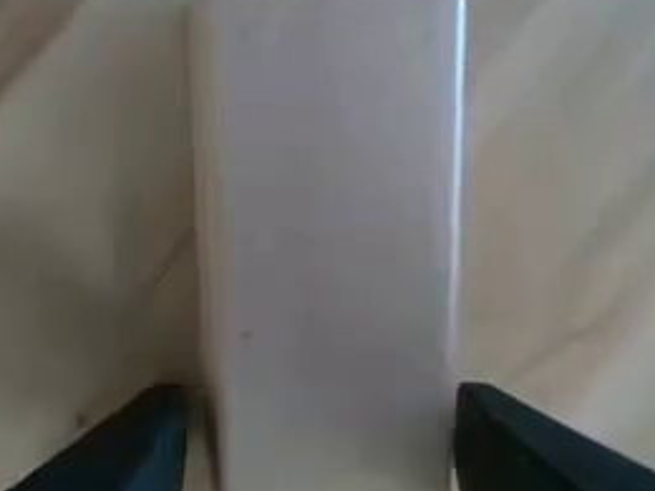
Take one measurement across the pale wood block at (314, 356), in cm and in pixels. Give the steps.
Actual size ≈ 2.9 cm
Edges: (205, 356), (449, 356)
Size in the image = 449 - 205 = 244 px
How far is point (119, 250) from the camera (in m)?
0.09
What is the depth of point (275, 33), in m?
0.08
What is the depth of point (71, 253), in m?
0.09
